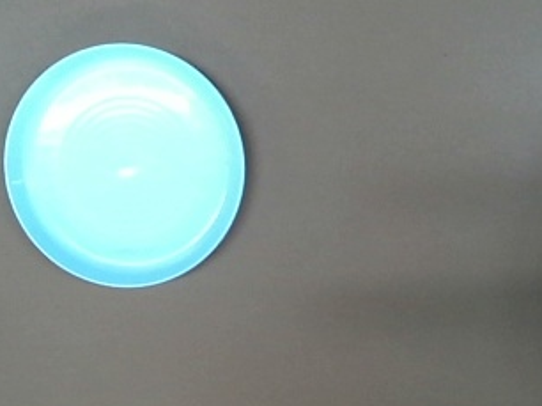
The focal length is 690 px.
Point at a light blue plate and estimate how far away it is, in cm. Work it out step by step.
Position in the image: (124, 165)
Edges: (124, 45), (124, 288)
Size in the image = 288 − 45 = 243 px
Physical size ≈ 18.6 cm
Distance from the camera = focal length × physical size / size in the image = 690 × 18.6 / 243 = 52.8 cm
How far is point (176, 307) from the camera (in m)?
0.559
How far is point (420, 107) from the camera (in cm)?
52.5
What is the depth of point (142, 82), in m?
0.521
